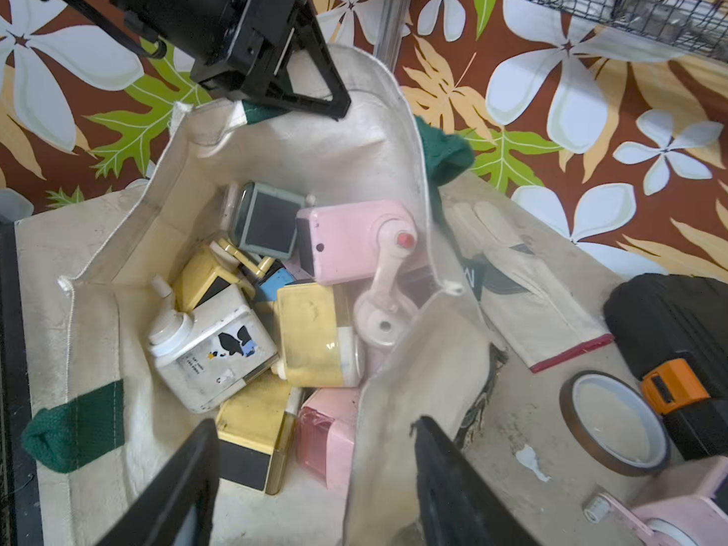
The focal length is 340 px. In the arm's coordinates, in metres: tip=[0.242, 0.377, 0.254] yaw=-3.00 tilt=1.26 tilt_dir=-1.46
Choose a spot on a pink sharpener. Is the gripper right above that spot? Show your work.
Pink sharpener: at (326, 433)
Where the gripper would land: below the picture
Offset right in the picture ≈ 0.021 m
Offset up in the picture ≈ 0.057 m
Picture right, in the arm's axes = (cos(yaw), sin(yaw)) = (cos(-3.00), sin(-3.00)) = (-0.990, -0.141)
Picture up, in the arm's axes = (-sin(yaw), cos(yaw)) = (0.141, -0.990)
Move = offset right * picture right + offset up * picture up = 0.021 * (-0.990, -0.141) + 0.057 * (0.141, -0.990) = (-0.013, -0.059) m
New position = tip + move = (0.242, 0.377) + (-0.013, -0.059) = (0.229, 0.318) m
Distance to move = sqrt((-0.013)^2 + (-0.059)^2) = 0.060 m
Lined up (within 0.02 m)? 0.060 >= 0.02, so no
